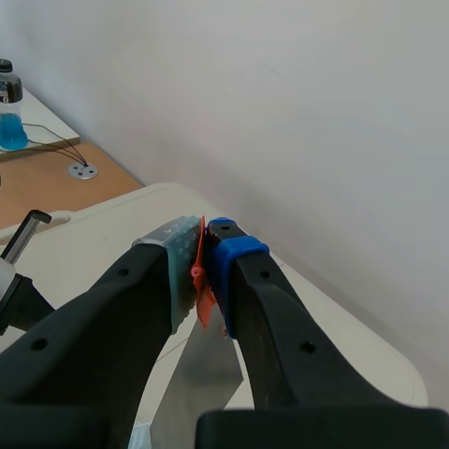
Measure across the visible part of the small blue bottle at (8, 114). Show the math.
Physical size ≈ 22.6 cm
Opposite edges: (1, 59), (14, 150)
Size in pixels = sqrt((14 - 1)^2 + (150 - 59)^2) = 92 px
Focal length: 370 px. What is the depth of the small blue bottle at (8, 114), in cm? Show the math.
Depth = focal length * physical size / size in pixels = 370 * 22.6 / 92 = 90.9 cm
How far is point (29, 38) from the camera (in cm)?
109.7
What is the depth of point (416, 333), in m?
0.649
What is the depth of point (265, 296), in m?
0.080
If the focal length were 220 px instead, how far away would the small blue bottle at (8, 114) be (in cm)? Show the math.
Depth = focal length * physical size / size in pixels = 220 * 22.6 / 92 = 54.0 cm
